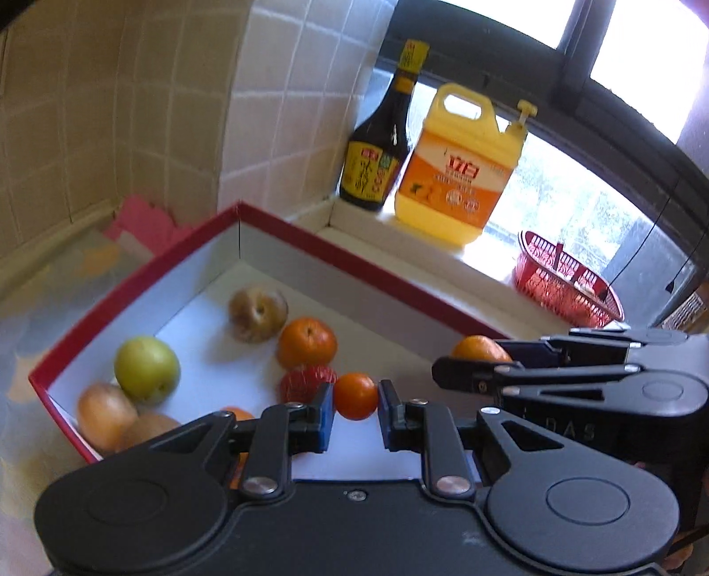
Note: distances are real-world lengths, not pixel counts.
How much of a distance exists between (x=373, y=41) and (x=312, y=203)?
0.247 meters

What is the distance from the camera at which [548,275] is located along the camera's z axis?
0.399m

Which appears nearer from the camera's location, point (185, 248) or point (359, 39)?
point (185, 248)

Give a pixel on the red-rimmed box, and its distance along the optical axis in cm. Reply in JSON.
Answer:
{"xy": [132, 283], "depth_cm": 18.5}

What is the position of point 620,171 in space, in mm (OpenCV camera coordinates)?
(398, -211, 347)

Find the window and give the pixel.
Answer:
(638, 40)

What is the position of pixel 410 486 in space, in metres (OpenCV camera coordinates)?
(0.011, 0.036, 0.060)

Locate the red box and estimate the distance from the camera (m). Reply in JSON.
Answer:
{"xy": [283, 231], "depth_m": 0.259}

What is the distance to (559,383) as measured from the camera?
0.115 meters

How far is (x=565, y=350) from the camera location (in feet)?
0.565

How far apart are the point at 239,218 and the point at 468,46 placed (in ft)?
1.316

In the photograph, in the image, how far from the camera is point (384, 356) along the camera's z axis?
272 mm

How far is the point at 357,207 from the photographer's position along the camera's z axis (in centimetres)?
48.4

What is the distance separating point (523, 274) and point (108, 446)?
1.641ft

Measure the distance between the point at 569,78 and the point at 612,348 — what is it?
0.420 meters

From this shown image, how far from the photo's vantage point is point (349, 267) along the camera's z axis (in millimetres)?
254

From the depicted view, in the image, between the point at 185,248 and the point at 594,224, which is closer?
the point at 185,248

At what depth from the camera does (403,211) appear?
0.474m

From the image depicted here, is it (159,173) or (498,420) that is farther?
(159,173)

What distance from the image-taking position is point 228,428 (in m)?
0.085
